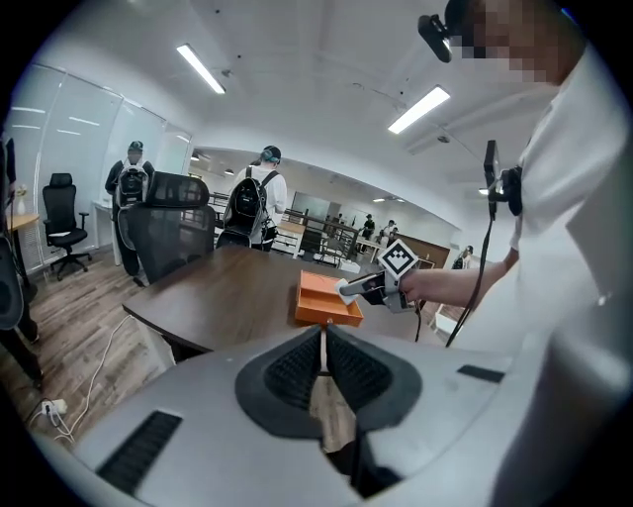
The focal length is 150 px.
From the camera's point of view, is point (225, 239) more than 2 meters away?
No.
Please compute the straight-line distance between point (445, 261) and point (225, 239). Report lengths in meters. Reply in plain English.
About 6.13 meters apart.
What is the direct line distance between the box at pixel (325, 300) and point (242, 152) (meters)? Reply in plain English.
I get 4.03 meters.
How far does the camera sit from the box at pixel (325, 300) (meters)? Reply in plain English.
That's 0.62 meters.
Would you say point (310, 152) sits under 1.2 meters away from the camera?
No.
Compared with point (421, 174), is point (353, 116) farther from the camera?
No.
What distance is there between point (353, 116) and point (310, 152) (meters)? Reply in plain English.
roughly 1.29 meters
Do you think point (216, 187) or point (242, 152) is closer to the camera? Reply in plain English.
Looks like point (242, 152).
